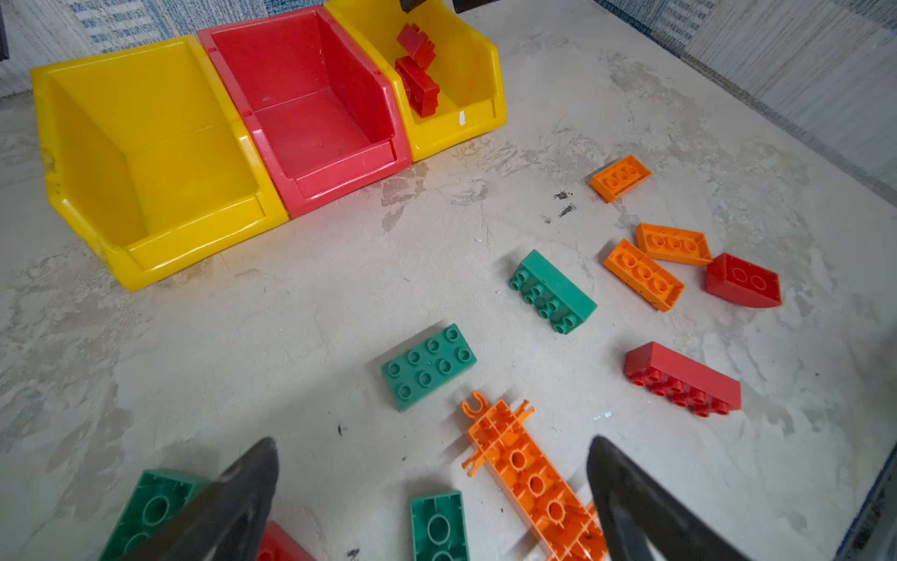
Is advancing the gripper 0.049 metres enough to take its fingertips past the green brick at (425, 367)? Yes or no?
No.
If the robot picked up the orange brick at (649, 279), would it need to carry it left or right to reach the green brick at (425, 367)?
Left.
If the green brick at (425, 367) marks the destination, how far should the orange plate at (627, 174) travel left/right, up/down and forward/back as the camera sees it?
0.219 metres left, then 0.162 metres down, then 0.117 metres back.
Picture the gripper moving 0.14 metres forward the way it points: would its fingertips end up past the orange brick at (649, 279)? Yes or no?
No.
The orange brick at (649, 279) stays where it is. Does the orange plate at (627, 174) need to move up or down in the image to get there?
Down.
